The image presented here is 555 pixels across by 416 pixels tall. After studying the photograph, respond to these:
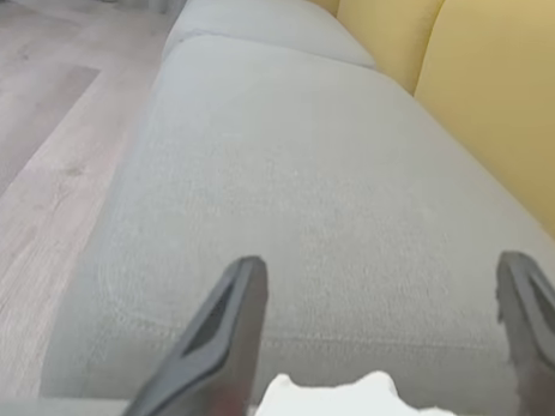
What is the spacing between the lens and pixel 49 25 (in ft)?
8.502

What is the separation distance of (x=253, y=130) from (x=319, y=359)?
0.412 meters

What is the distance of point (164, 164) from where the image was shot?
2.270ft

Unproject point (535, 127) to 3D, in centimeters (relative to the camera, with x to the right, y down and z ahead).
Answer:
(41.1, -13.0, 89.0)

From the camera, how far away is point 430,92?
136.1 cm

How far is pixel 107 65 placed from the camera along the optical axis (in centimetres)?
225.3

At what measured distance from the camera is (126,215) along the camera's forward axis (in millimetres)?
590

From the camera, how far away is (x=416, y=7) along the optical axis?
4.983 feet

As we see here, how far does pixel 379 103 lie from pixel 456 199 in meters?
0.428

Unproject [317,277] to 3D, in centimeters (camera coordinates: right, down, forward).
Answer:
(3.6, 6.1, 51.7)

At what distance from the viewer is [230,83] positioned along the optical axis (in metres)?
1.009

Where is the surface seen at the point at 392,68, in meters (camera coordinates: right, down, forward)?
(0.323, -0.390, 1.624)

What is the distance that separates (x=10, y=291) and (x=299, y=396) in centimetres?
74.5

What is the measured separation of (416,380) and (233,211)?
23.7 centimetres

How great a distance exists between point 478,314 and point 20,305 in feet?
2.375

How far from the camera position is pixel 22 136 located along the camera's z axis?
60.94 inches

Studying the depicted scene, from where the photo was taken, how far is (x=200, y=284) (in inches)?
19.23
